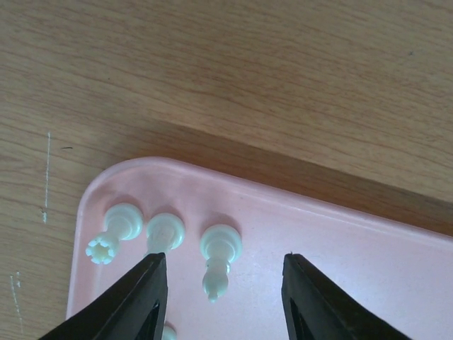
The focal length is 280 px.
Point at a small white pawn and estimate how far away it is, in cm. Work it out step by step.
Location: (123, 219)
Opposite edges: (89, 256), (137, 208)
Size in the image = √((137 − 89)² + (256 − 208)²) = 68 px
Physical size ≈ 2.8 cm
Distance from the camera = focal length × physical size ÷ size in the image = 280 × 2.8 ÷ 68 = 11.5 cm
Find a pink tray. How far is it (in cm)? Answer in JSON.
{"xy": [393, 265], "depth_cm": 13.2}
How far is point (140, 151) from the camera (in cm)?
12.3
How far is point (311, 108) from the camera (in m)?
0.113
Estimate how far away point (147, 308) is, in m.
0.075
